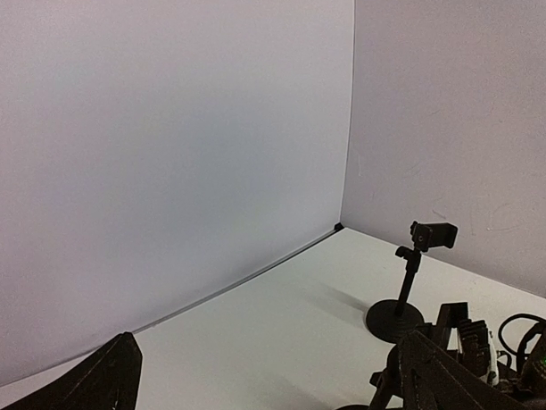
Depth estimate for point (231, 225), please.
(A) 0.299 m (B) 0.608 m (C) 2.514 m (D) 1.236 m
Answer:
B
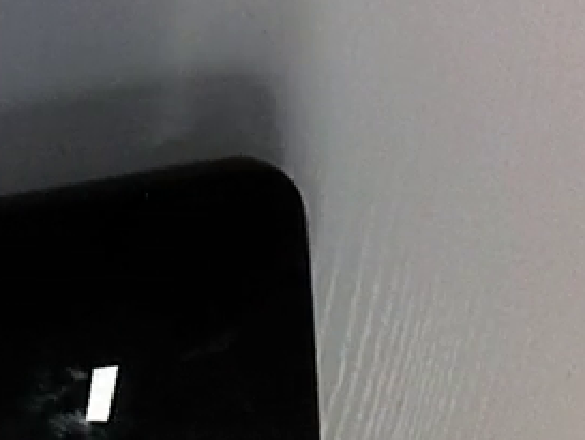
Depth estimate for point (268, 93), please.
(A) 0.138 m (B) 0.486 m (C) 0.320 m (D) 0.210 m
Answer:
A
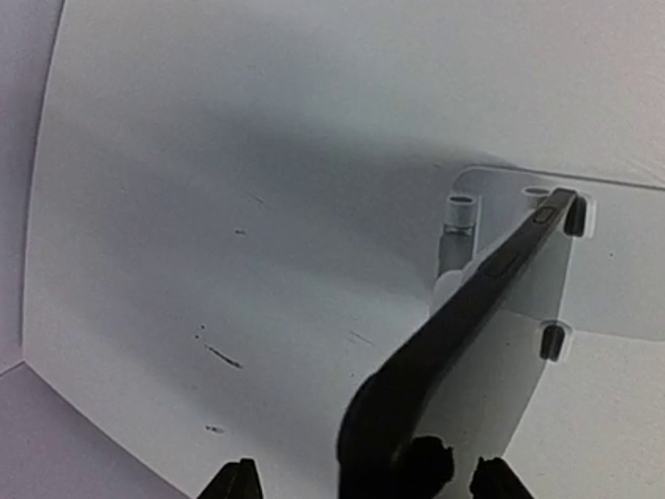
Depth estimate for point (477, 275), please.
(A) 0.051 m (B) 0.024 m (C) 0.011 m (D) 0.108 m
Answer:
D
